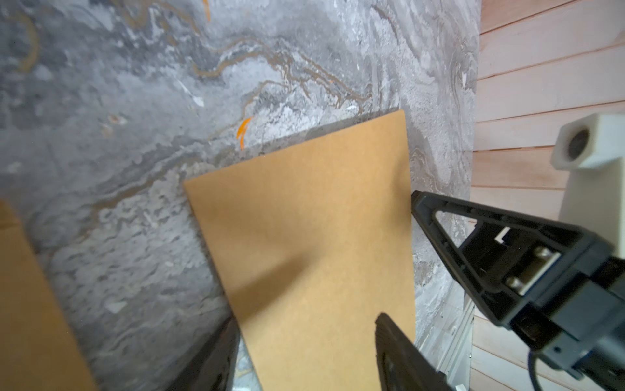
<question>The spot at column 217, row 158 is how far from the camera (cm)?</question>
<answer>8.4 cm, roughly.</answer>
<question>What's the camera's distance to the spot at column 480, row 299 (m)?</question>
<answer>Estimated at 0.131 m.</answer>
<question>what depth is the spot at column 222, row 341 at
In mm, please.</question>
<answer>Depth: 78 mm.</answer>
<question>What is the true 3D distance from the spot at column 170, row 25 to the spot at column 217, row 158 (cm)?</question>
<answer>Around 4.1 cm.</answer>
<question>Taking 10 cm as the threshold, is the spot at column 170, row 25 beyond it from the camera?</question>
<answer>no</answer>
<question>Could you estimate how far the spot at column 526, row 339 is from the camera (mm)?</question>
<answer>That's 124 mm.</answer>
